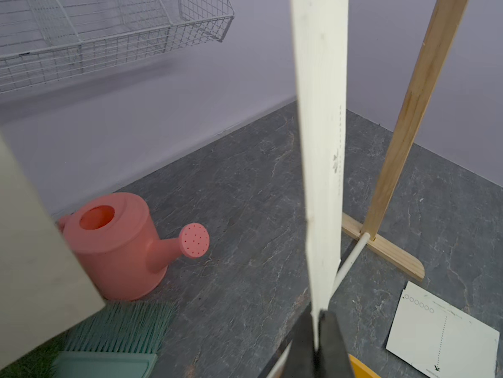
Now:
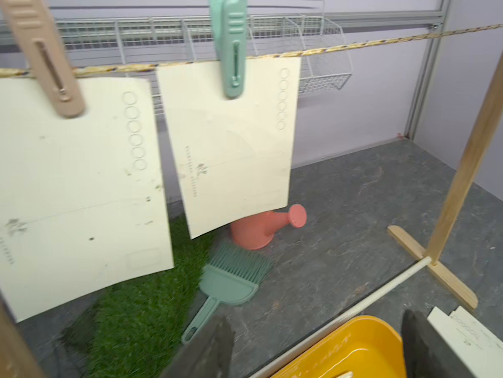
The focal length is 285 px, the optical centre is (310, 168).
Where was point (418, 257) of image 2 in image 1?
[354, 235]
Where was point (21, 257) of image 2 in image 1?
out of view
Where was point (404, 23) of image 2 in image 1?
out of view
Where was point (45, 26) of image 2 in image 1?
out of view
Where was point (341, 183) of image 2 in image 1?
[248, 164]
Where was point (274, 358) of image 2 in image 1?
out of view
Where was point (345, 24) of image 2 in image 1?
out of view
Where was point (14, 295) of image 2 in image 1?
out of view
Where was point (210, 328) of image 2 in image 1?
on the gripper
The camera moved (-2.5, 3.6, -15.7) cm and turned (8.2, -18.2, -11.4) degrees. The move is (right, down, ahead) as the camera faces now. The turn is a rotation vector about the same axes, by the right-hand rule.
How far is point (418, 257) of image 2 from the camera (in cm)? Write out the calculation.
Same point in image 1: (354, 235)
Lens distortion: small, but non-square pixels can throw off triangulation
Estimated depth ≈ 60.8 cm
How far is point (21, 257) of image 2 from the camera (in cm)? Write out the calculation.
Same point in image 1: out of view, so can't triangulate
Estimated depth ≈ 18.3 cm
